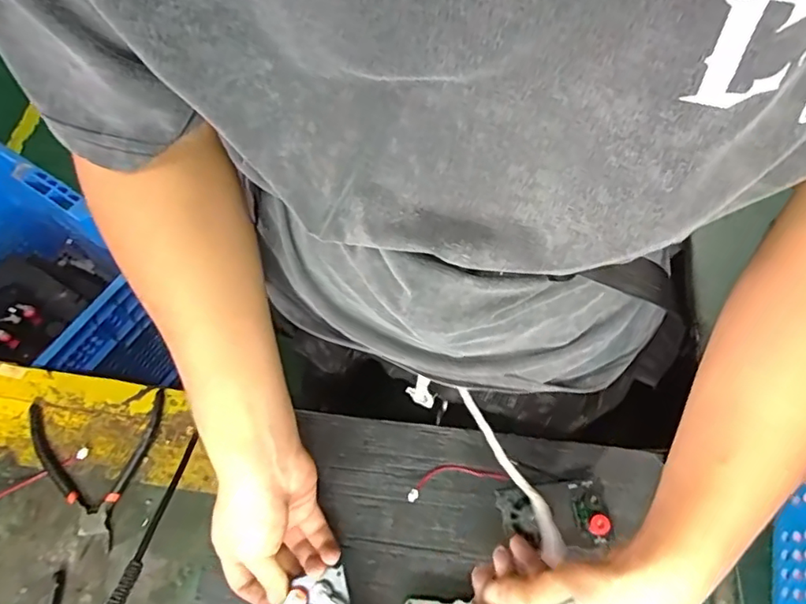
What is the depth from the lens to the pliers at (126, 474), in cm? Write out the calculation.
Edges: (161, 388), (109, 550)
Actual size parallel to the image plane ≈ 16.0 cm
Apparent size = √((161 − 109)² + (550 − 388)²) = 170 px
Focal length ≈ 560 px
Distance from the camera = focal length × actual size ÷ apparent size = 560 × 16.0 ÷ 170 = 52.7 cm
